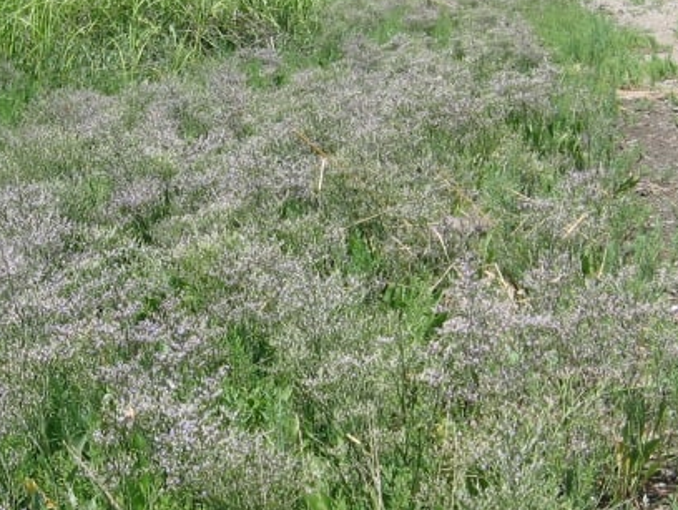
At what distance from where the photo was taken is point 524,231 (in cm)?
378

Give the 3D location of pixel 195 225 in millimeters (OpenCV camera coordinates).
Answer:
(-484, -101, 3624)

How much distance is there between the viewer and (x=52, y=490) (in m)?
2.39

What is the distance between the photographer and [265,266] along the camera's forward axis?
10.6 feet

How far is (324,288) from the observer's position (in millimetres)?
2989

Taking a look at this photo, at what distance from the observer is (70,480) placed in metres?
2.46

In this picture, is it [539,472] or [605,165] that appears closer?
[539,472]

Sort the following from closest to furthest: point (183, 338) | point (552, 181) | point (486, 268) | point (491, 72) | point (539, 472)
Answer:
point (539, 472)
point (183, 338)
point (486, 268)
point (552, 181)
point (491, 72)

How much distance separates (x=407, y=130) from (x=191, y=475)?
278 cm

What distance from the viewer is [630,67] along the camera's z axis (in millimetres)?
7237

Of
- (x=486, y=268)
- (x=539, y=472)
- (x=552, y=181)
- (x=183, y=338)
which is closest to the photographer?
(x=539, y=472)

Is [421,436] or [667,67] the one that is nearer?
[421,436]

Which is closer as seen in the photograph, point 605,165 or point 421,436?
point 421,436

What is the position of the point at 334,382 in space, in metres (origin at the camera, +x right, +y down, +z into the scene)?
(-0.01, 0.29, 2.47)

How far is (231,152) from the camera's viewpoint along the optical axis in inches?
182

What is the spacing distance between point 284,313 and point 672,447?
1009 millimetres

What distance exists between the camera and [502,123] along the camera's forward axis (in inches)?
208

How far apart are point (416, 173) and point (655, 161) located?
1.53 metres

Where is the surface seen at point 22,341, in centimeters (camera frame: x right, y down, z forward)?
(-82, 22, 276)

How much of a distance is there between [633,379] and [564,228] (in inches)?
46.1

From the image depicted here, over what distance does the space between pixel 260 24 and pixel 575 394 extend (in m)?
6.13

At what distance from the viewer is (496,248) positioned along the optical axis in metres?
3.72

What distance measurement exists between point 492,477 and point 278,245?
140 centimetres
